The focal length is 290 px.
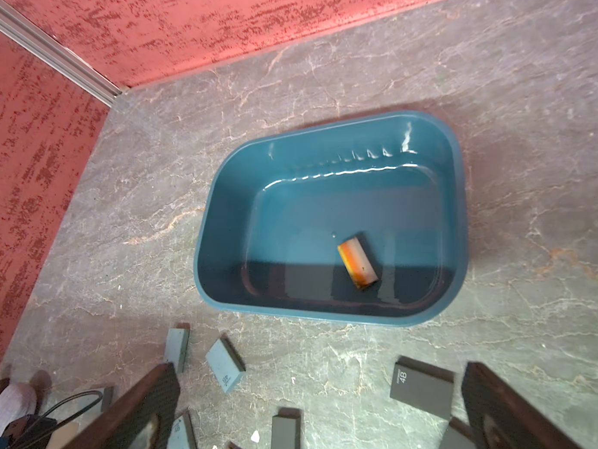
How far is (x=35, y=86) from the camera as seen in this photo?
59.8cm

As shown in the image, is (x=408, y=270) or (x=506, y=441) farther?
(x=408, y=270)

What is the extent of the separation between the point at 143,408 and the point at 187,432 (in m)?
0.28

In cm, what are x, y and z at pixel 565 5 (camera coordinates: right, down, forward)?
(26.8, -20.5, 26.7)

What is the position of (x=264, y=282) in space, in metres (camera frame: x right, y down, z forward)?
(-0.037, 0.059, 0.325)

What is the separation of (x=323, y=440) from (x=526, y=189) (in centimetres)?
26.6

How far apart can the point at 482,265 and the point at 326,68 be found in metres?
0.30

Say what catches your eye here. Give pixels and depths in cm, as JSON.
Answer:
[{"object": "storage box", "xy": [221, 215], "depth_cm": 32.4}]

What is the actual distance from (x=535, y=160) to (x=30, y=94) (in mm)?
824

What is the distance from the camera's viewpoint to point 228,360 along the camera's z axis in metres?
0.31

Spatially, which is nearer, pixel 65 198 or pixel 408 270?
pixel 408 270

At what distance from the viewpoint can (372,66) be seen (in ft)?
1.17

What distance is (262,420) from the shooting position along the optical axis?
0.28 meters

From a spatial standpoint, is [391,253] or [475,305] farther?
[391,253]

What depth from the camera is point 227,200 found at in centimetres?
33.4

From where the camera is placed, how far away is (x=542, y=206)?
0.744 feet

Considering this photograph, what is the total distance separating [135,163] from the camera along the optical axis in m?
0.53

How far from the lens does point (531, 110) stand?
253mm
